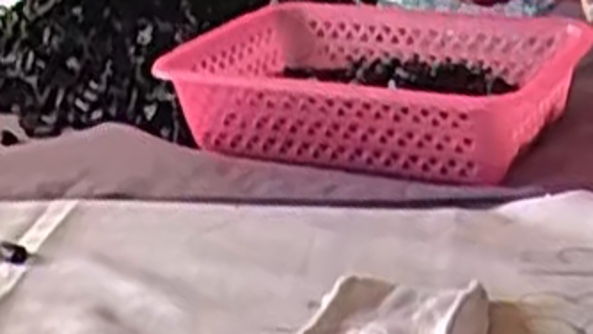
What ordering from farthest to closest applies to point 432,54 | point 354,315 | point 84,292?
point 432,54, point 84,292, point 354,315

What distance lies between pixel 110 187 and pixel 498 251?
0.942 ft

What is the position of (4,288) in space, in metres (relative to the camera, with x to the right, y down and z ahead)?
(-0.175, 0.073, 0.703)

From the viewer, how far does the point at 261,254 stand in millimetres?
710

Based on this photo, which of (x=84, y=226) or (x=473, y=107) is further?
(x=84, y=226)

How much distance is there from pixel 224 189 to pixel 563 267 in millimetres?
246

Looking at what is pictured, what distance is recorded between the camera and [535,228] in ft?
2.215

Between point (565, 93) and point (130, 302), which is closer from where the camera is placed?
point (130, 302)

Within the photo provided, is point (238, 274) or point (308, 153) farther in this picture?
point (308, 153)

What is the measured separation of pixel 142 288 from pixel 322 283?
108 millimetres

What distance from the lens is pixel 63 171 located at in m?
0.835

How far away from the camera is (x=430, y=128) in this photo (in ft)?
2.369

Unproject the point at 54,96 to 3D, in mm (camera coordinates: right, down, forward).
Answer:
(-200, -59, 956)

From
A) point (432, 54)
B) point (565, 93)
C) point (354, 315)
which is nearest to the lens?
point (354, 315)

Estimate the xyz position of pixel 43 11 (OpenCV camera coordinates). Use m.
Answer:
(-0.230, -0.142, 1.048)

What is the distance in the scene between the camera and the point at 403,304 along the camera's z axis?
0.624 meters

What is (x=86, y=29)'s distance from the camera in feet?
3.299

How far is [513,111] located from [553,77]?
3.57 inches

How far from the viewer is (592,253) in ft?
2.101

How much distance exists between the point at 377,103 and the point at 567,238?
0.155 metres

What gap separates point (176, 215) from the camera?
76.7cm

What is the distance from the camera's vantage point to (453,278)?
0.659 m

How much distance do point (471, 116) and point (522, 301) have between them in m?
0.135
